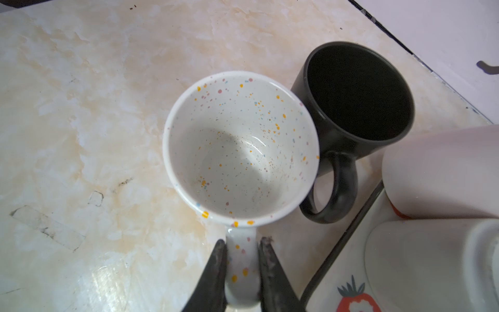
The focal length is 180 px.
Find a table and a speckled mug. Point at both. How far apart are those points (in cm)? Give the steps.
Table: pixel (81, 108), depth ≈ 19.6 cm
Speckled mug: pixel (241, 151), depth ≈ 18.9 cm
Gap in the image plane ≈ 18.5 cm
Depth gap = 19.6 - 18.9 = 0.7 cm
Straight-line distance = √(gap in the image plane² + depth gap²) = √(18.5² + 0.7²) = 18.5 cm
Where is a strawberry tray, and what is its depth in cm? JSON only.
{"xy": [343, 241], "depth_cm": 15.8}
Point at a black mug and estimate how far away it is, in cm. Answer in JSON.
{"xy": [359, 91], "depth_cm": 15.3}
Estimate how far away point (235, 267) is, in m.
0.084
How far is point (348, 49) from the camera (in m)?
0.137
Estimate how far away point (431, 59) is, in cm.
30.2
